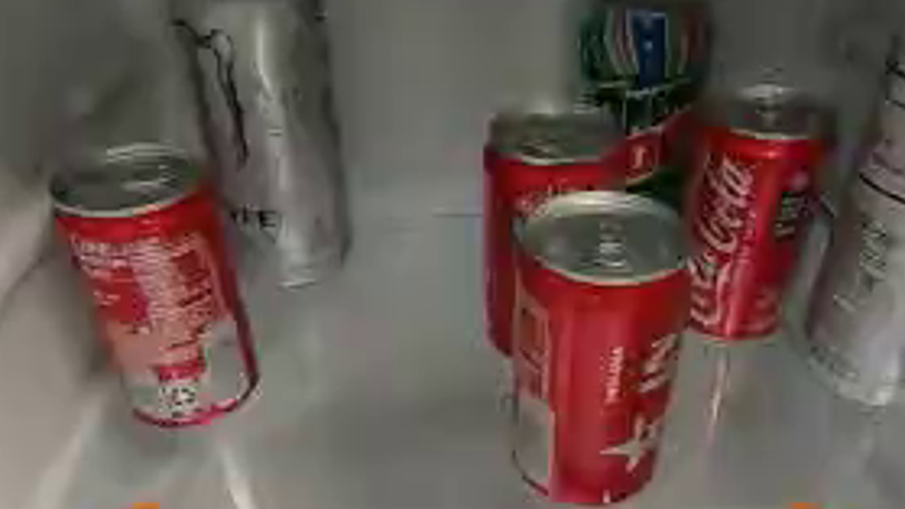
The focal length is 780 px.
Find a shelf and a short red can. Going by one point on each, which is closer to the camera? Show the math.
Shelf: pixel (384, 449), depth ≈ 32.7 cm
Short red can: pixel (157, 312), depth ≈ 28.4 cm
Comparison: 28.4 < 32.7
Answer: short red can
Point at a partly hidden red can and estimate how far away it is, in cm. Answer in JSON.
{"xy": [517, 170], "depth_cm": 29.6}
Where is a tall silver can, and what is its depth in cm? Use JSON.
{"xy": [267, 124], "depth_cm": 34.3}
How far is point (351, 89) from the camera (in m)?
0.434
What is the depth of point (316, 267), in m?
0.394
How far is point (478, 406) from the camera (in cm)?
34.3
